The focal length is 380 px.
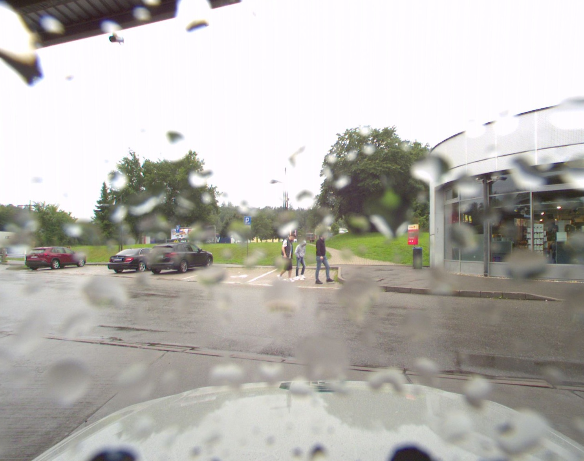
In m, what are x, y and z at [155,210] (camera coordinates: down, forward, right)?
(-2.61, 51.29, -18.00)

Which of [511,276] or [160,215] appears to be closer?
[511,276]

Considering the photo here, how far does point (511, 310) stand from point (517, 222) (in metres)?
13.0

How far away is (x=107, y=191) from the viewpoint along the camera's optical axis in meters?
49.0

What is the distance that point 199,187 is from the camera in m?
52.6

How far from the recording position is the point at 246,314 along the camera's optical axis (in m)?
7.89

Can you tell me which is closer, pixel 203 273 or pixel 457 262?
pixel 457 262

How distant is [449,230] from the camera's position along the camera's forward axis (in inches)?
652

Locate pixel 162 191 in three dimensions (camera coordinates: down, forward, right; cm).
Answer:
(-580, 5818, -1935)

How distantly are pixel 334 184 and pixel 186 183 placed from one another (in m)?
21.7

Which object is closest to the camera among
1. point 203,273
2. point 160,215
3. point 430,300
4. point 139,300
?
point 430,300

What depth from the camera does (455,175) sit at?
14745 mm

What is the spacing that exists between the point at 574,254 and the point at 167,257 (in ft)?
57.4

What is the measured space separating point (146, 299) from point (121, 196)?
4825 centimetres

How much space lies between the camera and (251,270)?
67.5ft

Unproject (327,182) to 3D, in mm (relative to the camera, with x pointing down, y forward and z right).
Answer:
(-5535, 44632, 4193)

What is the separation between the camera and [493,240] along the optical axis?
13.9 metres

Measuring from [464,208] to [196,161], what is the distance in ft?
138

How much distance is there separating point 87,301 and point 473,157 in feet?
44.0

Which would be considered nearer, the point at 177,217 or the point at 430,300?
the point at 430,300

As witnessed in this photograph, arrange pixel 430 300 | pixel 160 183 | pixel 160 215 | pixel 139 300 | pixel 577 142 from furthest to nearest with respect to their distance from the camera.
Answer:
1. pixel 160 215
2. pixel 160 183
3. pixel 577 142
4. pixel 139 300
5. pixel 430 300

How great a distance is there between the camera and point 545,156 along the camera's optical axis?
11.8 metres

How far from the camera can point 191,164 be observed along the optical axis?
172 feet
